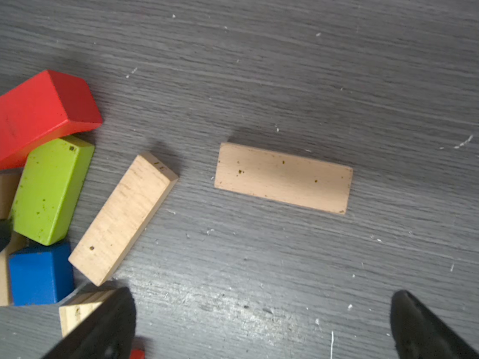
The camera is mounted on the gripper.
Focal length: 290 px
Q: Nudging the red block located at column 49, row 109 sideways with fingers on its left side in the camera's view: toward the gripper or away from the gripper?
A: Toward the gripper.
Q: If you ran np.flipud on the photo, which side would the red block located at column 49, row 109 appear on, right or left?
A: Left.
